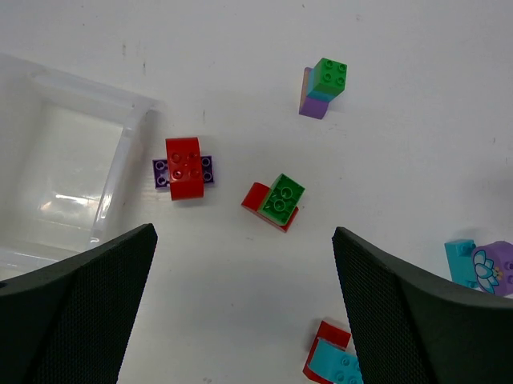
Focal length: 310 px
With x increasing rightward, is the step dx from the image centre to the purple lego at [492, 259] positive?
yes

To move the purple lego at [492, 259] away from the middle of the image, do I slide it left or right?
right

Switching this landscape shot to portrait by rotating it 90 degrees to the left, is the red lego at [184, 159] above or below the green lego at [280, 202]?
below

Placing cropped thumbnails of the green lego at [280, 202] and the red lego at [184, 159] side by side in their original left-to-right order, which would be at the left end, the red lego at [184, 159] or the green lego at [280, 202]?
the red lego

